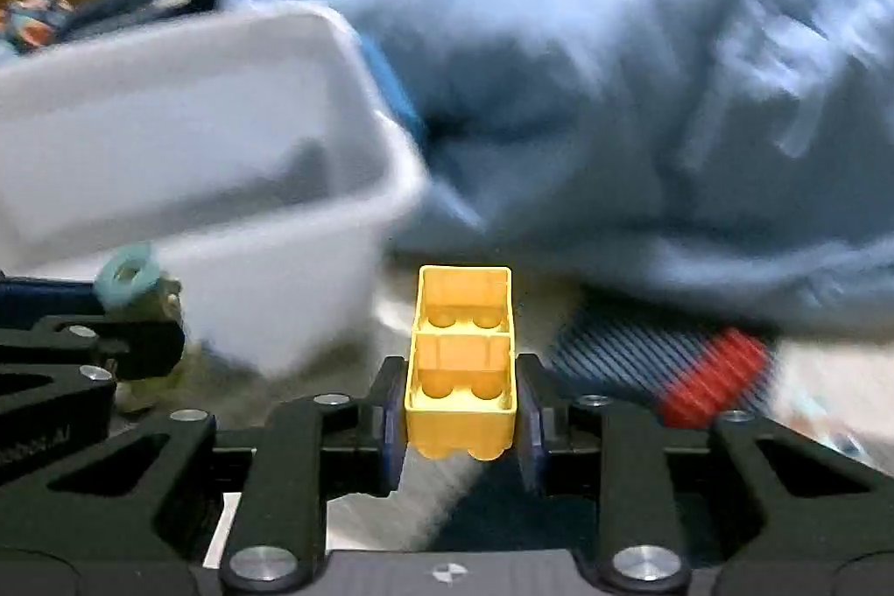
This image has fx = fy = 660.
**Question:** Give the pixel coordinates of a white container.
**Answer:** x=136, y=157

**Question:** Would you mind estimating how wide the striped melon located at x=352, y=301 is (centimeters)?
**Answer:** Not found.

**Question:** width of the block located at x=464, y=362 (centimeters)?
**Answer:** 2.2 cm.

